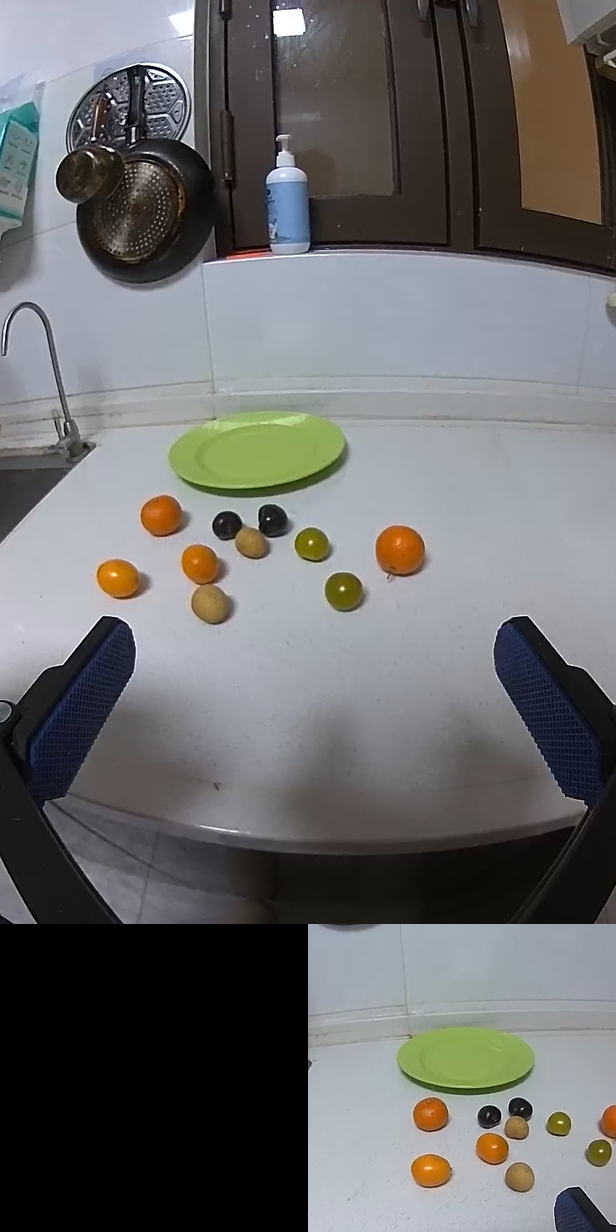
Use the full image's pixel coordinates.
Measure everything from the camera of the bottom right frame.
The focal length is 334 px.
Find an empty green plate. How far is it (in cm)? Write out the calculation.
Location: (466, 1057)
Edges: (396, 1060), (534, 1060)
Size in pixels = 534 - 396 = 138 px
Physical size: about 21.5 cm
Depth = focal length * physical size / size in pixels = 334 * 21.5 / 138 = 52.0 cm
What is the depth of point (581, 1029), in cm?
64.1
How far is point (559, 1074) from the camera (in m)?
0.489
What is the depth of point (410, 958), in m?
0.578
